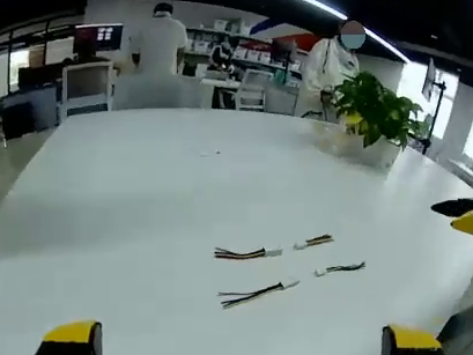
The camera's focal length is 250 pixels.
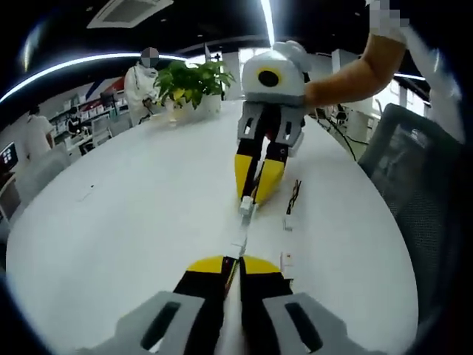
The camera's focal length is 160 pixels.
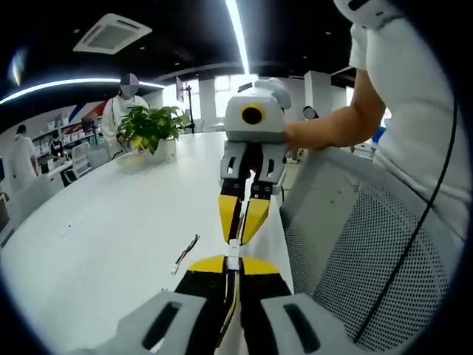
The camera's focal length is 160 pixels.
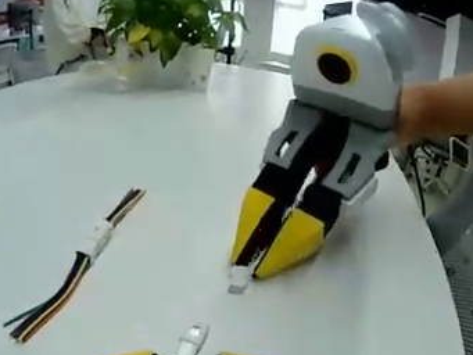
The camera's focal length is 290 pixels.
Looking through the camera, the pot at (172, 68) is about 688 millimeters away.
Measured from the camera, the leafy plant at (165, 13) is 614 millimeters away.
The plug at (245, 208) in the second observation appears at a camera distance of 152 millimeters.
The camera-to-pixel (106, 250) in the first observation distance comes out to 271 millimeters.
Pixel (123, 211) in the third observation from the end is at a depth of 187 millimeters.
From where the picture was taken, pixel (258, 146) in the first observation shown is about 727 millimeters away.
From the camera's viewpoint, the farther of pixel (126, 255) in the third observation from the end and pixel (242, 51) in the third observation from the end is pixel (242, 51) in the third observation from the end.
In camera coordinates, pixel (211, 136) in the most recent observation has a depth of 397 millimeters.
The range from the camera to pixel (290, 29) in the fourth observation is 4834 millimeters.
